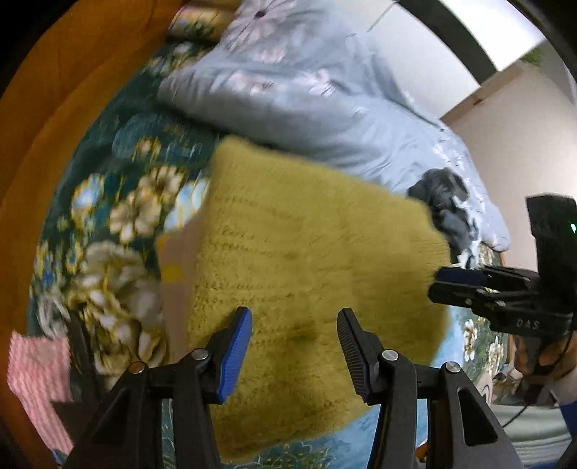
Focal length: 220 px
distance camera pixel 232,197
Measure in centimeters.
13 cm
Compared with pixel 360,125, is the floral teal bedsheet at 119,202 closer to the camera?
Yes
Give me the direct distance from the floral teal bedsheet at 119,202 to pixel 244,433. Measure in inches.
14 in
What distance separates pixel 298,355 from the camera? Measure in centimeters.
12 cm
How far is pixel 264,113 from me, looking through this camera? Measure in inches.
14 in
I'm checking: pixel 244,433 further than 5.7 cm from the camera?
Yes
